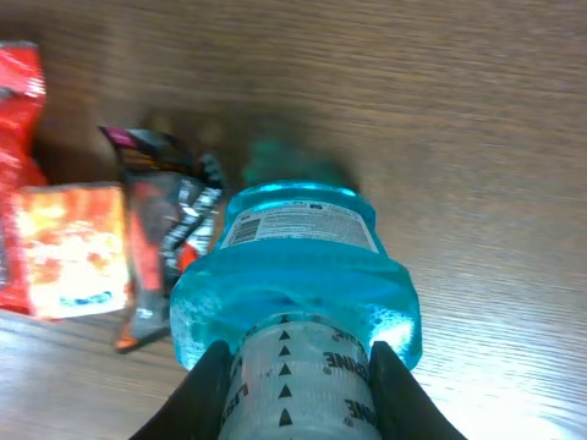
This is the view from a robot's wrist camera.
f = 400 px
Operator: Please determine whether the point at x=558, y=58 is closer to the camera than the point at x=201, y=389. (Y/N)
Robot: N
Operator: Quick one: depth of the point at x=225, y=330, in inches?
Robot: 4.0 inches
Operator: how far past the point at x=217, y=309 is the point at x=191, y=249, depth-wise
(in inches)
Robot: 5.2 inches
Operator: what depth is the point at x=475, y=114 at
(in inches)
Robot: 8.4 inches
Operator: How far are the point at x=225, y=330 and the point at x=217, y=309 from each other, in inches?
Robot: 0.2 inches
